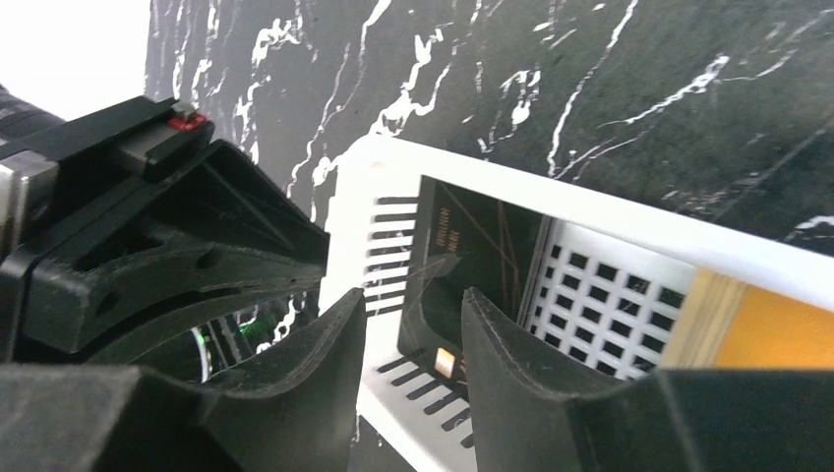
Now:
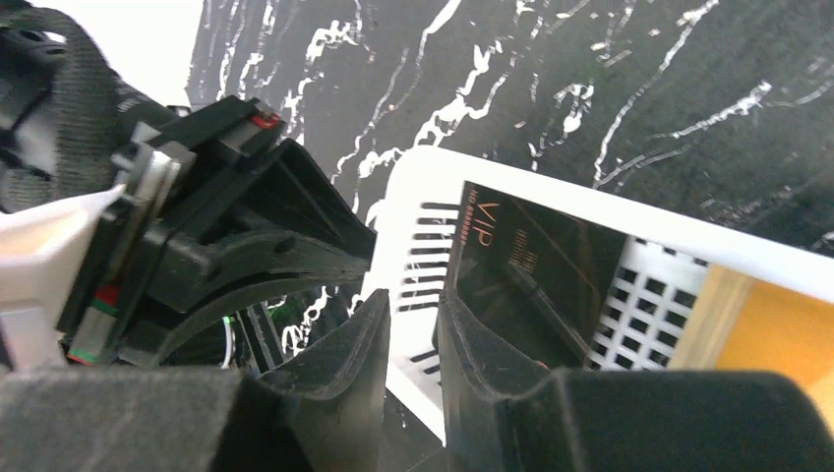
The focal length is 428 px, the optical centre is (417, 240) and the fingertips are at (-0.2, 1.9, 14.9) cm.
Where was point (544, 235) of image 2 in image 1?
[509, 231]
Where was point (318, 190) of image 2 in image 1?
[261, 194]
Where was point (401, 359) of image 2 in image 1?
[367, 369]
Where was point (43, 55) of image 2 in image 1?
out of view
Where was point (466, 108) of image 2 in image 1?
[412, 104]
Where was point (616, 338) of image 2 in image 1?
[596, 343]
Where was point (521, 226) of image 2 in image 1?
[484, 222]
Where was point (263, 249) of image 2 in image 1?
[177, 266]
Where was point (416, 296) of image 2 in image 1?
[381, 300]
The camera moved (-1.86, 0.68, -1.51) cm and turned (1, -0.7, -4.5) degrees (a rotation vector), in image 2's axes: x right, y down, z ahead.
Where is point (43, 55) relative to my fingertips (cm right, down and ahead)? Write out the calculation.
Same point in image 1: out of view, so can't triangulate
Depth ≈ 13.0 cm
Right of the camera ≈ -11.5 cm
Down from the camera ≈ -5.7 cm
From the fingertips = (right, down, depth) - fingertips = (-11.5, -5.7, 13.0) - (-0.2, 1.9, 14.9) = (-11.3, -7.6, -1.9) cm
Is that point where the fingertips would close? no
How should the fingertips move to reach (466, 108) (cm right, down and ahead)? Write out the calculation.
Same point in image 1: (412, 104)
Lens distortion: small
Corrected for the turn = (412, 104) rotated by (-1, 0.7, 4.5) degrees = (428, 112)
Disparity in x = 428 - 466 = -38 px
Pixels from centre = 428 - 417 = 11 px
Depth = (focal length · move right - pixels from centre · move ahead) / disparity = (428 · (-1.86) - 11 · (-1.51)) / (-38) = (-796.08 - (-16.61)) / (-38) = -779.47 / (-38) = 20.5 cm
Right of the camera = (x - centre x) · depth / focal length = (466 - 417) · 20.5 / 428 = 2.3 cm
Down from the camera = (y - centre y) · depth / focal length = (108 - 240) · 20.5 / 428 = -6.3 cm
From the fingertips = (right, down, depth) - fingertips = (2.3, -6.3, 20.5) - (-0.2, 1.9, 14.9) = (2.5, -8.2, 5.6) cm
Is that point where the fingertips would close? no
